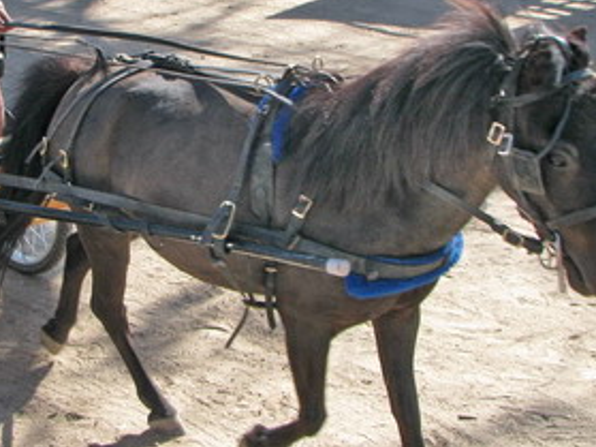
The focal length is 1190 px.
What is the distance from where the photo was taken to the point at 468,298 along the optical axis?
4.76 meters

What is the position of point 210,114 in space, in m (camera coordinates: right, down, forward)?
(-0.25, -0.31, 3.42)

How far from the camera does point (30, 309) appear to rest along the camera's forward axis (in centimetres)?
468

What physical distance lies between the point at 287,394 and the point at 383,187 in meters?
1.21

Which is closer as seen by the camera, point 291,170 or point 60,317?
point 291,170

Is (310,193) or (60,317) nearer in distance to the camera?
(310,193)

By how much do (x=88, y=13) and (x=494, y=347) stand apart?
574cm

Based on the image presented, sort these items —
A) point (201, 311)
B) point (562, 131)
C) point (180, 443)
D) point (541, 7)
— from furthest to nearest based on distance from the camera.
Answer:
point (541, 7), point (201, 311), point (180, 443), point (562, 131)

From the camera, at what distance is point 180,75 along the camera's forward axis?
3.49 meters

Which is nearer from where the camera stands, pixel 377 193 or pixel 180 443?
pixel 377 193

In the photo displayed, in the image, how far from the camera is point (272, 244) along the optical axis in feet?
10.5

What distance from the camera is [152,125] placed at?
3506mm

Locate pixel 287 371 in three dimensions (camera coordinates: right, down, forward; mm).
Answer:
(-40, 512, 4225)

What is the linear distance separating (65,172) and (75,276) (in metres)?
0.62

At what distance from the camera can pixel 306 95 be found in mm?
3321

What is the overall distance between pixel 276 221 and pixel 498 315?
1.66m

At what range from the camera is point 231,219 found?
10.5 ft

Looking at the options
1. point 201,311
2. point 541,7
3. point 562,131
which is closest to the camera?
point 562,131

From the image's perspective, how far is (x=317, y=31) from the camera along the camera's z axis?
28.0ft

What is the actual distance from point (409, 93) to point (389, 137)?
0.12 metres

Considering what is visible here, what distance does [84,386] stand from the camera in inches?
163

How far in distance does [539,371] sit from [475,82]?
160 centimetres

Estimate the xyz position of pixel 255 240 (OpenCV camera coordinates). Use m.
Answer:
(-0.12, 0.05, 3.23)
